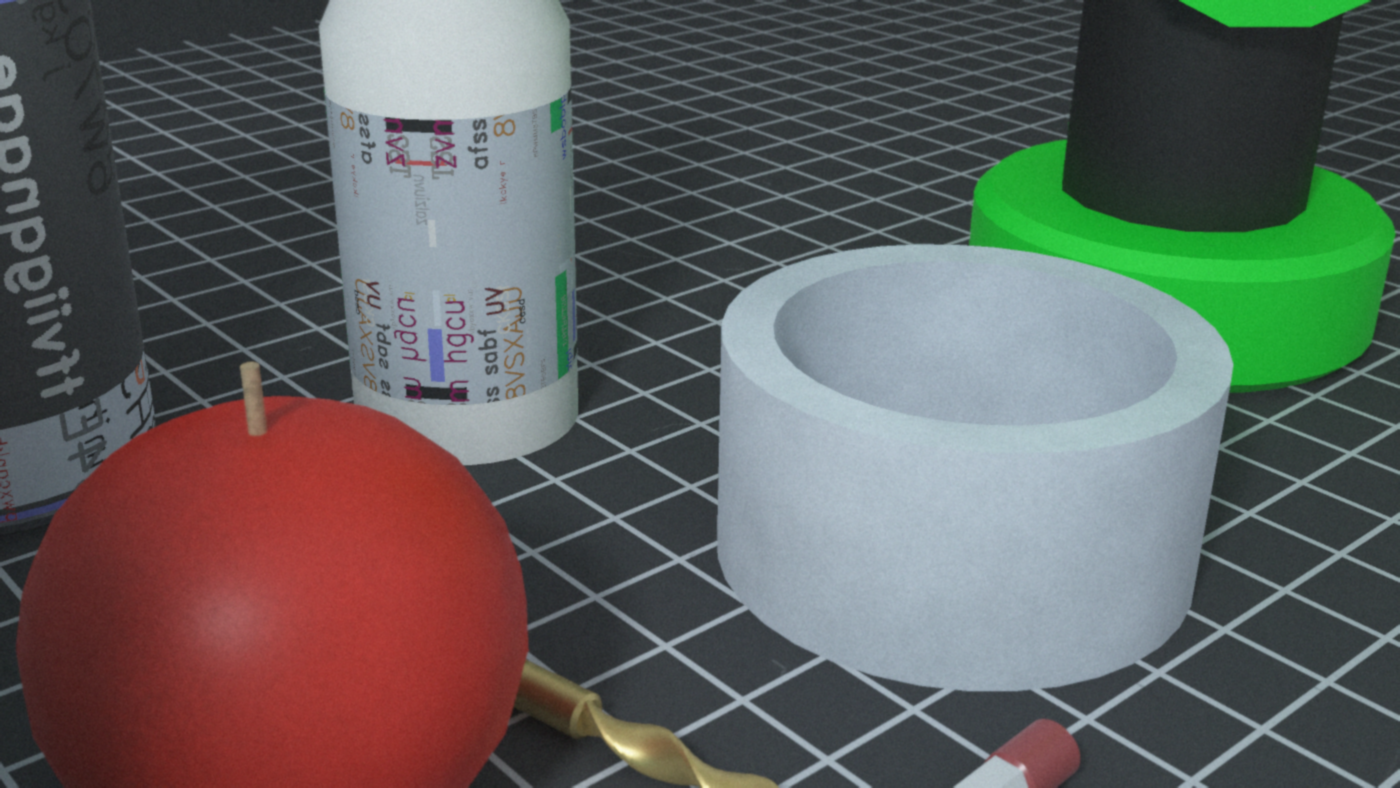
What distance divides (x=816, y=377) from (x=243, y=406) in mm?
139

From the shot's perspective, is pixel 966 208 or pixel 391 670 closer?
pixel 391 670

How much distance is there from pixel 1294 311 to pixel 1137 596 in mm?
130

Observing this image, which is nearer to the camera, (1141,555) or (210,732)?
(210,732)

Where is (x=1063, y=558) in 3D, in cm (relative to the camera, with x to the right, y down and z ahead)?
(6.2, 2.8, 27.2)

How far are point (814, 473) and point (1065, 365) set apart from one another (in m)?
0.086

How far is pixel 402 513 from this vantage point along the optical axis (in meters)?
0.218

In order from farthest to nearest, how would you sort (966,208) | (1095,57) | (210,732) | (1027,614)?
(966,208)
(1095,57)
(1027,614)
(210,732)

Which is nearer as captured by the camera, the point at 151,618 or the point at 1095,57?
the point at 151,618

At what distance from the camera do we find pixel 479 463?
0.355 m

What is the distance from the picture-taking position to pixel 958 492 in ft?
0.873

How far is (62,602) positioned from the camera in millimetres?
211

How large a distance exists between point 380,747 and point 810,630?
0.335ft

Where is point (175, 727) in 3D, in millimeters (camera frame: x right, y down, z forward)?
(-67, 43, 203)

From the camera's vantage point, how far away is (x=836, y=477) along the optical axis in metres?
0.274

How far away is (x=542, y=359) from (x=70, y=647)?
0.518 ft

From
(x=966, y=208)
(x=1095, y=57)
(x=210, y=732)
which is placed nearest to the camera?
(x=210, y=732)

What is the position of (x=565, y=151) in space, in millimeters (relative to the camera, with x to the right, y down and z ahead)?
(-29, -52, 343)

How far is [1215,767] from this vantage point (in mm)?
265

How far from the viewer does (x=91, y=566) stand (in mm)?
210

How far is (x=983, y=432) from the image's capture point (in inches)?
10.56

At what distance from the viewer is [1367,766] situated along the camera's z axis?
26.6 centimetres

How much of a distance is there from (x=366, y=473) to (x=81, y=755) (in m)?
0.052
